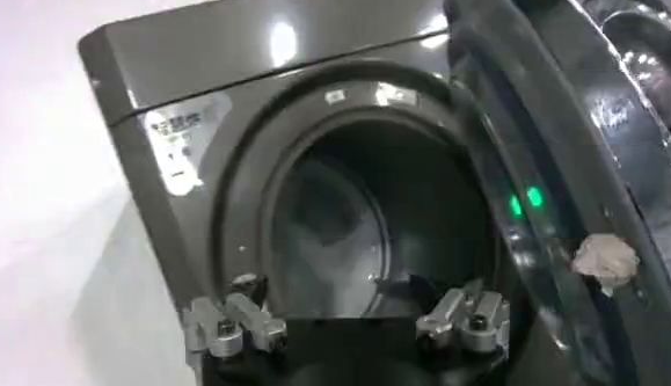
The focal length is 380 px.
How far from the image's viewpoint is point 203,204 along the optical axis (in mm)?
531

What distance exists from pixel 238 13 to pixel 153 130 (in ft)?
0.746

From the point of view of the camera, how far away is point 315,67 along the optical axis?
0.618 metres

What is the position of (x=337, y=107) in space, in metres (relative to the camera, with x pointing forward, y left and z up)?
(0.624, -0.003, 0.139)

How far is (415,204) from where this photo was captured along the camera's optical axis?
70.2 cm

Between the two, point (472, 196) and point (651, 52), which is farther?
point (651, 52)

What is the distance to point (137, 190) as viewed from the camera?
529mm

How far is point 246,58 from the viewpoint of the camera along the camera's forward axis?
58.5cm

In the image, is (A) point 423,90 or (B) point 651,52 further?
(B) point 651,52

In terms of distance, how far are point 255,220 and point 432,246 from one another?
1.094 feet

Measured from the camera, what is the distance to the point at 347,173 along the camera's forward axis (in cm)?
67.8

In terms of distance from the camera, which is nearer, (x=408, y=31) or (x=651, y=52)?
(x=408, y=31)

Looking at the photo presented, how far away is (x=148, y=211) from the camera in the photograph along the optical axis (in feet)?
1.725

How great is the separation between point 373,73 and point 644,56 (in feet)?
2.842

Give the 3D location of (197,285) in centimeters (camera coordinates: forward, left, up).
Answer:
(52.1, 19.1, -12.8)

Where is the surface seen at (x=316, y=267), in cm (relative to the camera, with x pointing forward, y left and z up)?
(61.1, 3.0, -11.9)

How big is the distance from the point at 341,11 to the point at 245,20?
0.172m

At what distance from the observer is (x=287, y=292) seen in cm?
55.8

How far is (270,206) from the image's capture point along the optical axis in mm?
557

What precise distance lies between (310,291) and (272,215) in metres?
0.133

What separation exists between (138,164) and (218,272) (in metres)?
0.189
